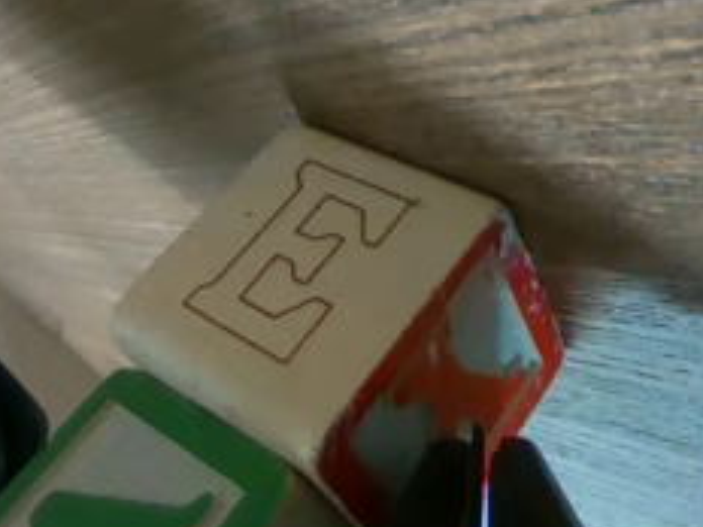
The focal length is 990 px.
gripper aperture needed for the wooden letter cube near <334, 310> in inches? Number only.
1.6

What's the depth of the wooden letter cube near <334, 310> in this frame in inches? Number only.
3.5

